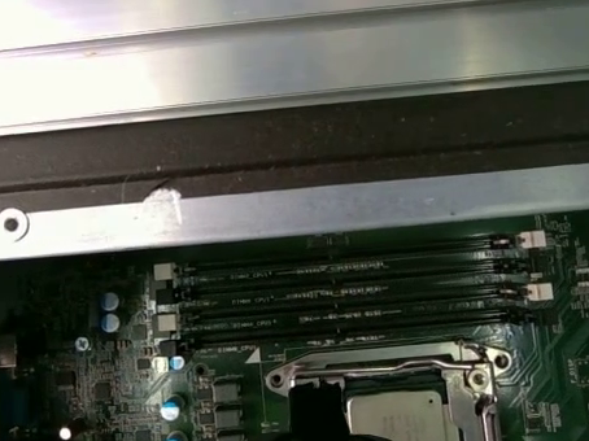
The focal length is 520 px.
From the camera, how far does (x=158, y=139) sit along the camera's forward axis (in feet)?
0.24

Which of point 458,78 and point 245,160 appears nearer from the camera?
point 245,160

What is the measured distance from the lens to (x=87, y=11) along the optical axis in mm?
252

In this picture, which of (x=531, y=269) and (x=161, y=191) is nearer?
(x=161, y=191)

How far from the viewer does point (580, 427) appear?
8.70 inches

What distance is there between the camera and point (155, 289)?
22.0cm

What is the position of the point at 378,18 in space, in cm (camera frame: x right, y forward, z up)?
(4.1, 25.5, 10.0)

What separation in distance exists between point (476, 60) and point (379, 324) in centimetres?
13.9

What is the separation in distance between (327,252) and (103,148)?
156mm

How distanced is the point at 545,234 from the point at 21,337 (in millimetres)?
222

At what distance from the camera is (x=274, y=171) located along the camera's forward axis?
0.245 feet

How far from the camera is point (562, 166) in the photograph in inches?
2.98

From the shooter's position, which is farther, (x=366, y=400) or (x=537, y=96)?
(x=366, y=400)

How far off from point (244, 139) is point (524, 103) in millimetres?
40

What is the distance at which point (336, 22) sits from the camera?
25.5 centimetres

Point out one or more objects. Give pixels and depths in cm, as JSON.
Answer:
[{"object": "case wall", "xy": [239, 213], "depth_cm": 7.4}, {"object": "silver-topped cpu", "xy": [410, 423], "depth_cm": 21.1}, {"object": "cpu cover", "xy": [378, 369], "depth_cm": 21.7}]

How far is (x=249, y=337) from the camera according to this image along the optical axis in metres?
0.22

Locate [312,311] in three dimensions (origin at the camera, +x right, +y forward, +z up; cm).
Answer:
(0.7, 22.0, -3.9)
